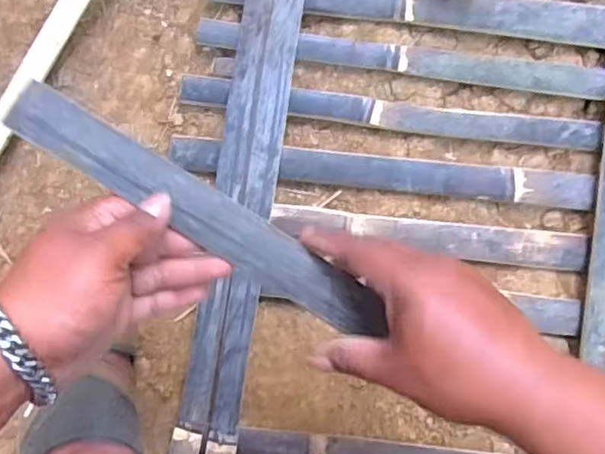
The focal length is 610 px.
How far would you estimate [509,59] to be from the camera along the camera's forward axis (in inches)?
22.93

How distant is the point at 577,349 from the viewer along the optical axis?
1.881ft

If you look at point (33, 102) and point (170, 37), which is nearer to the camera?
point (33, 102)

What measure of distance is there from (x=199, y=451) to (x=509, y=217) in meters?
0.354

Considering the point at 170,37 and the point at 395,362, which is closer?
the point at 395,362

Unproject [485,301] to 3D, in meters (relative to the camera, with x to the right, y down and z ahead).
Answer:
(0.096, 0.040, 0.340)

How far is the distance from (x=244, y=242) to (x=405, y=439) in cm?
30.2

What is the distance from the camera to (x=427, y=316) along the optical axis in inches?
13.22

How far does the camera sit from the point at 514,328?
33.3cm

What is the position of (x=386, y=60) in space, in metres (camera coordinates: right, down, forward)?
(0.075, -0.153, 0.572)

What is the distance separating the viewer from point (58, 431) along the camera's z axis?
48.5 cm

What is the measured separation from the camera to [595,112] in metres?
0.591

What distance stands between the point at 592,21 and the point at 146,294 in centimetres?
47.6

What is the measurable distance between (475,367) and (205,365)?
0.278 metres

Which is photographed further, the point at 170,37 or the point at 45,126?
the point at 170,37

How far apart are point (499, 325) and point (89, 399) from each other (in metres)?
0.337

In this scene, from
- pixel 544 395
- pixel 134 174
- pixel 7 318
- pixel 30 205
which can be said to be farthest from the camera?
pixel 30 205

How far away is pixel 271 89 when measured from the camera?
541 mm

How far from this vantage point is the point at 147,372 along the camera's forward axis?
0.563 metres

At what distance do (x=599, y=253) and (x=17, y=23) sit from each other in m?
0.565

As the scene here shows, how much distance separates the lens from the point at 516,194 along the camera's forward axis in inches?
22.83

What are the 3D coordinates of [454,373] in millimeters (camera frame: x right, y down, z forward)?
(78, 76, 329)

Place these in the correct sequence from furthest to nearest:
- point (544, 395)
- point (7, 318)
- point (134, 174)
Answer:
1. point (134, 174)
2. point (544, 395)
3. point (7, 318)
